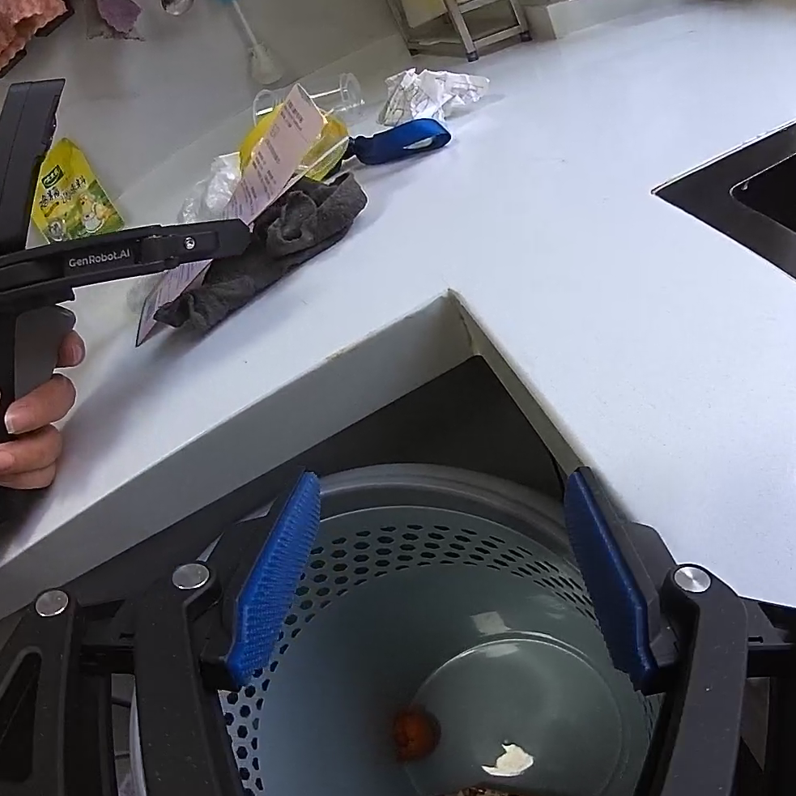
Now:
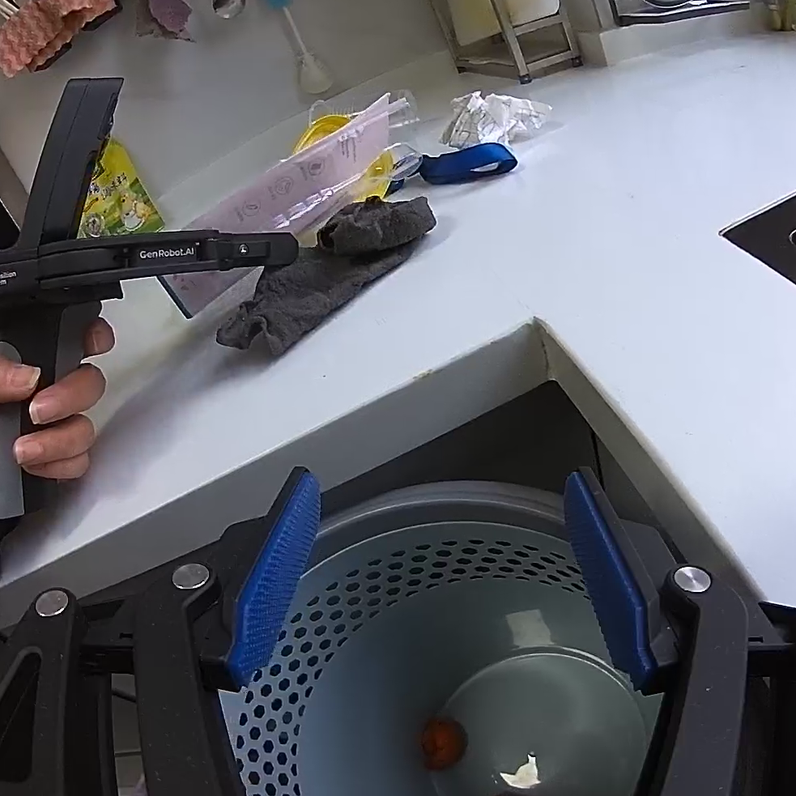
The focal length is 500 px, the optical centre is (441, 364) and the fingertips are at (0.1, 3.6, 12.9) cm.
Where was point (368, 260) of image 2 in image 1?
[297, 242]
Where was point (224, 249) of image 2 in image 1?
[169, 245]
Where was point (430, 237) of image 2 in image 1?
[362, 217]
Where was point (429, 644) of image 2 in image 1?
[389, 631]
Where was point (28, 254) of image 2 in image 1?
out of view
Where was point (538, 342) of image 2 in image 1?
[455, 314]
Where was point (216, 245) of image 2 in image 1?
[159, 243]
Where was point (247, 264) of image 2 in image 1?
[194, 258]
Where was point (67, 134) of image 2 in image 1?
[12, 142]
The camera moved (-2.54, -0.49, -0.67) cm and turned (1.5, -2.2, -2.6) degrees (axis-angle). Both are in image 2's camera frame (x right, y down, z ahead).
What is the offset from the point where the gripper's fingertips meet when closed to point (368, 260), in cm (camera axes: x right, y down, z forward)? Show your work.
Same point in image 1: (297, 242)
Lens distortion: too large to triangulate
Depth by eye ≈ 26.3 cm
Right of the camera = (x − centre x) × depth ÷ focal length = (368 − 441) × 26.3 ÷ 500 = -3.8 cm
Down from the camera = (y − centre y) × depth ÷ focal length = (260 − 364) × 26.3 ÷ 500 = -5.5 cm
Offset = (right, down, depth) − fingertips = (-3.8, -5.5, 26.3) − (0.1, 3.6, 12.9) = (-3.9, -9.1, 13.4) cm
Between the fingers? no
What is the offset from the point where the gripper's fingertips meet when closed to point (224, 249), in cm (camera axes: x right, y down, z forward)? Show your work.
Same point in image 1: (169, 245)
Lens distortion: too large to triangulate
Depth by eye ≈ 21.8 cm
Right of the camera ≈ -10.3 cm
Down from the camera ≈ -5.5 cm
Offset = (right, down, depth) − fingertips = (-10.3, -5.5, 21.8) − (0.1, 3.6, 12.9) = (-10.4, -9.1, 8.9) cm
Between the fingers? no
